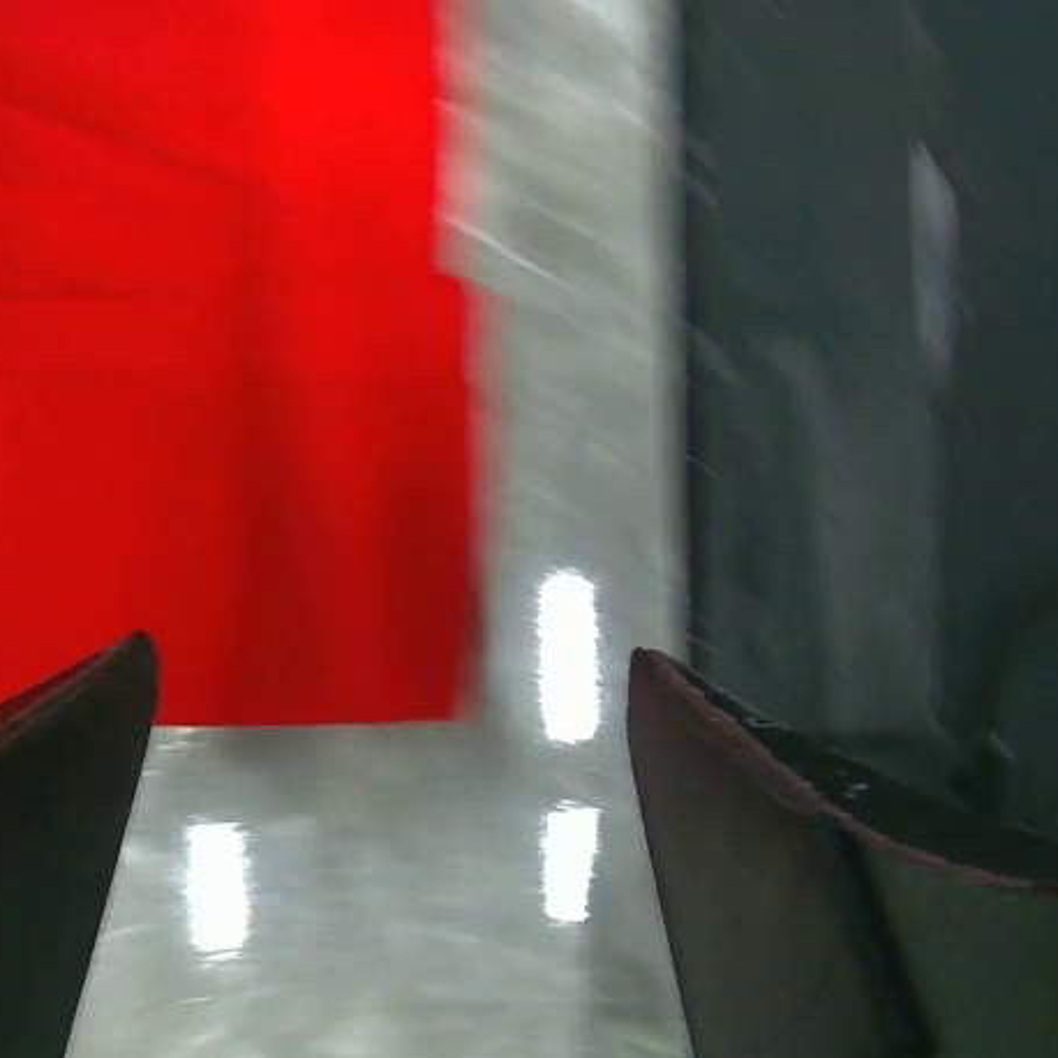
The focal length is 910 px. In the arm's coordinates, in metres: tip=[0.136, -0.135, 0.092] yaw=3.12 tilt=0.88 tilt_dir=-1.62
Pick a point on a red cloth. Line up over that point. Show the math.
Red cloth: pixel (75, 317)
Spot straight below the gripper: (393, 629)
Gap right in the image ≈ -0.081 m
Gap up in the image ≈ 0.077 m
Image right, in the arm's axes = (cos(yaw), sin(yaw)) = (cos(3.12), sin(3.12)) = (-1.000, 0.022)
Image up, in the arm's axes = (-sin(yaw), cos(yaw)) = (-0.022, -1.000)
Move = gap right × image right + gap up × image up = -0.081 × (-1.000, 0.022) + 0.077 × (-0.022, -1.000) = (0.079, -0.079) m
Target = tip + move = (0.136, -0.135) + (0.079, -0.079) = (0.215, -0.214) m
Distance to move = √(0.079² + (-0.079)²) = 0.112 m
Already lined up (within 0.02 m)? 0.112 ≥ 0.02, so no
